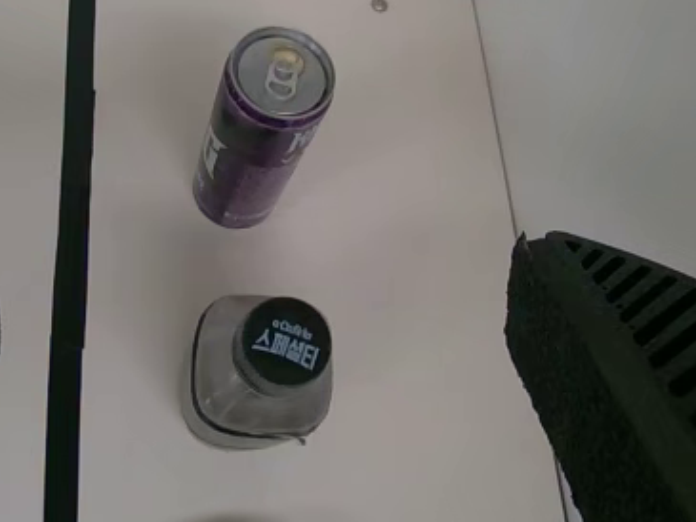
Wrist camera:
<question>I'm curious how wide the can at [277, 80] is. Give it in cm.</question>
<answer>5.3</answer>
